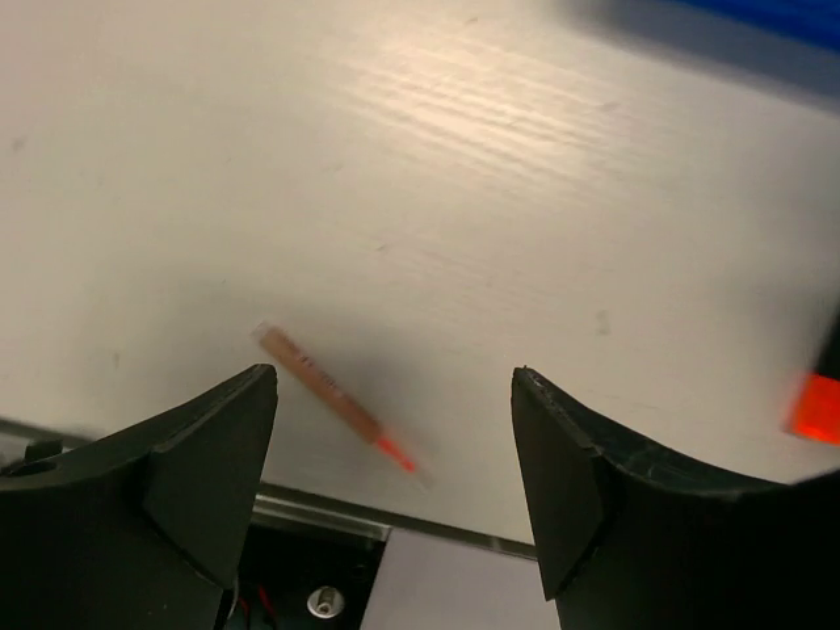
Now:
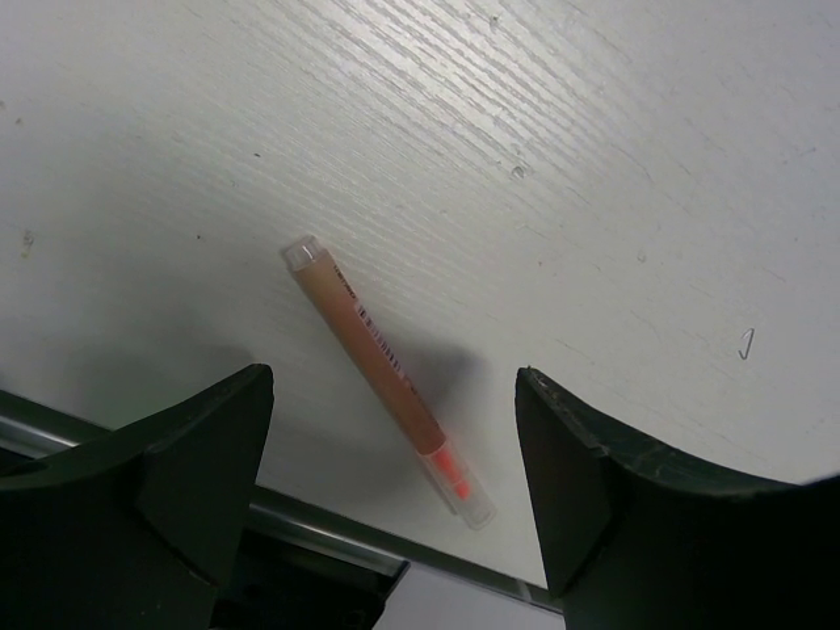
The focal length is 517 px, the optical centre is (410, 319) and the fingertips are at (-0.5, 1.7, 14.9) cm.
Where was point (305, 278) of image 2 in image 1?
[265, 345]
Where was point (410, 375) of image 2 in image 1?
[347, 390]
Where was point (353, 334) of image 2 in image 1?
[302, 373]
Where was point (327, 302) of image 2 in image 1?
[281, 357]
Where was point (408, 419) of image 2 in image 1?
[352, 420]
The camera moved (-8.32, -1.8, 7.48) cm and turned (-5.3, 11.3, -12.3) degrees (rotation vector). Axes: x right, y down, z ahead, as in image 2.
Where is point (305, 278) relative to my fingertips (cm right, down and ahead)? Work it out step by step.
Match in image 1: (265, 345)
Lens distortion: small
With the camera's turn undone = (265, 345) rotated by (5.3, -11.3, 12.3) degrees = (150, 252)
Disparity in x = 150 - 305 = -155 px
Pixels from centre = 150 - 410 = -260 px
Depth = (focal length × move right - pixels from centre × move ahead) / disparity = (517 × (-8.32) - (-260) × 7.48) / (-155) = (-4301.44 - (-1944.8)) / (-155) = -2356.64 / (-155) = 15.2 cm
Right of the camera = (x - centre x) × depth / focal length = (305 - 410) × 15.2 / 517 = -3.1 cm
Down from the camera = (y - centre y) × depth / focal length = (278 - 319) × 15.2 / 517 = -1.2 cm
Offset = (right, down, depth) - fingertips = (-3.1, -1.2, 15.2) - (-0.5, 1.7, 14.9) = (-2.6, -2.9, 0.3) cm
Is that point where the fingertips would close? no
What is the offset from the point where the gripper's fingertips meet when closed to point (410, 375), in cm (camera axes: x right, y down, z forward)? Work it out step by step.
Match in image 1: (347, 390)
Lens distortion: small
With the camera's turn undone = (347, 390) rotated by (5.3, -11.3, 12.3) degrees = (232, 317)
Disparity in x = 232 - 410 = -178 px
Pixels from centre = 232 - 410 = -178 px
Depth = (focal length × move right - pixels from centre × move ahead) / disparity = (517 × (-8.32) - (-178) × 7.48) / (-178) = (-4301.44 - (-1331.44)) / (-178) = -2970 / (-178) = 16.7 cm
Right of the camera = (x - centre x) × depth / focal length = (410 - 410) × 16.7 / 517 = 0.0 cm
Down from the camera = (y - centre y) × depth / focal length = (375 - 319) × 16.7 / 517 = 1.8 cm
Offset = (right, down, depth) - fingertips = (0.0, 1.8, 16.7) - (-0.5, 1.7, 14.9) = (0.5, 0.1, 1.8) cm
Is that point where the fingertips would close? maybe
